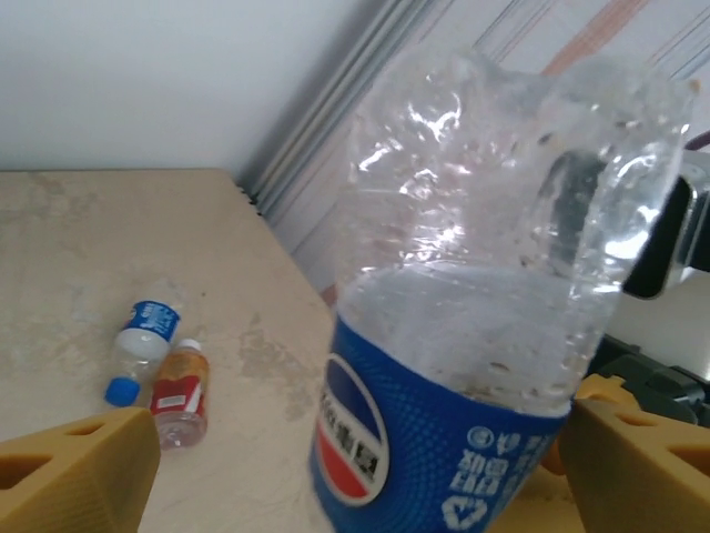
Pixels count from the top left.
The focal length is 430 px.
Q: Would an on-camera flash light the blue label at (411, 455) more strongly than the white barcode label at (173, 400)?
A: yes
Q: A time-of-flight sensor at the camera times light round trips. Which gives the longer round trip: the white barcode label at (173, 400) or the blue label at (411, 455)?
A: the white barcode label
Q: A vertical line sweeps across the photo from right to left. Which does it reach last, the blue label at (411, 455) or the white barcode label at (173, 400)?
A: the white barcode label
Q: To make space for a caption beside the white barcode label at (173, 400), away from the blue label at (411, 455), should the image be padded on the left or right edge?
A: left
